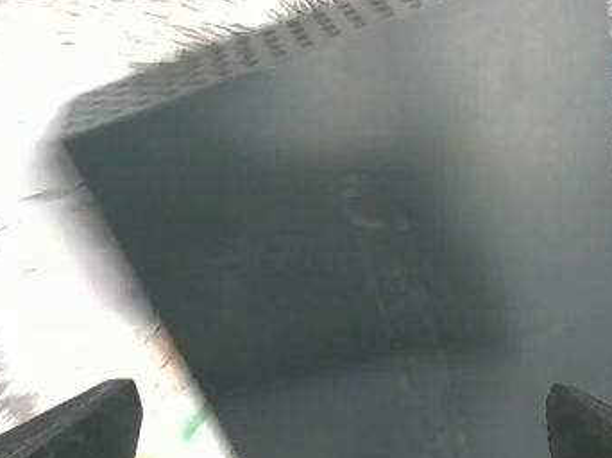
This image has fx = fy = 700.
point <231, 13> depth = 14.7 centimetres.
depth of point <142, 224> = 13.2 centimetres.
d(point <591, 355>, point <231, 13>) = 11.2 centimetres.
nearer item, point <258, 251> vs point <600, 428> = Point <600, 428>.
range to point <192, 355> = 14.5 centimetres.
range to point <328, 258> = 14.2 centimetres.
